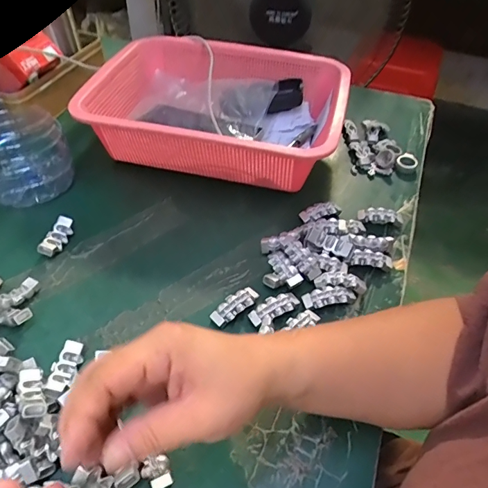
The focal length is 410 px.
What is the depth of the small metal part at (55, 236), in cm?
42.5
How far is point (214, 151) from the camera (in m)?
0.481
